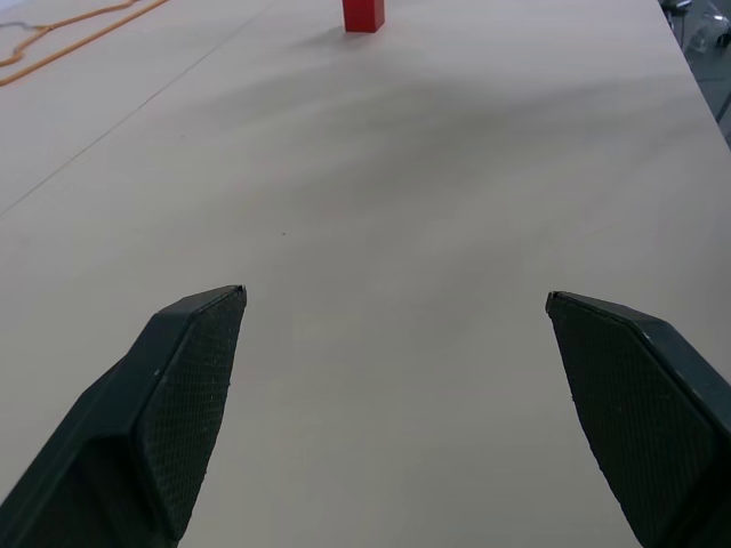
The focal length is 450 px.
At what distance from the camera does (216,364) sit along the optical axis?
0.082m

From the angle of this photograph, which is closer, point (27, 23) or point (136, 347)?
point (136, 347)

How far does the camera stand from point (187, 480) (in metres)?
0.069

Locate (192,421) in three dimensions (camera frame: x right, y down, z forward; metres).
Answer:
(-0.027, 0.023, 0.070)

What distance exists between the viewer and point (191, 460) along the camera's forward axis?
7.0 cm

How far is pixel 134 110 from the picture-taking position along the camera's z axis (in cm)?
38.7

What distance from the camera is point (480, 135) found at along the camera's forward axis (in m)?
0.300

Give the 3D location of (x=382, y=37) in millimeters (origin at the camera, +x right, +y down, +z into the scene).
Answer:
(17, -241, 451)

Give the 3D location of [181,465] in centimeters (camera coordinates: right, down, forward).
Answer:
(-2.8, 2.8, 6.7)

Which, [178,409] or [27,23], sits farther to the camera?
[27,23]

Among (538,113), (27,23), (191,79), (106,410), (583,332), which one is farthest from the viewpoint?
(27,23)

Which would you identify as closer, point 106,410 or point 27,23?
point 106,410

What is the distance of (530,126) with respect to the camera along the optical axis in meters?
0.306

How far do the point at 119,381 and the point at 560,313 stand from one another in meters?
0.085

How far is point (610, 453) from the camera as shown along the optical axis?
7.6cm

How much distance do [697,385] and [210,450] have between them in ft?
0.255

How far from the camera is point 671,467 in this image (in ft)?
0.206

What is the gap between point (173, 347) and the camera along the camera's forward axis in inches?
2.65

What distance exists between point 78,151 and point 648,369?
40.1 cm

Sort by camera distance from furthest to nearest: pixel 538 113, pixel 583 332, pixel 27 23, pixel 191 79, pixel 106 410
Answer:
1. pixel 27 23
2. pixel 191 79
3. pixel 538 113
4. pixel 583 332
5. pixel 106 410
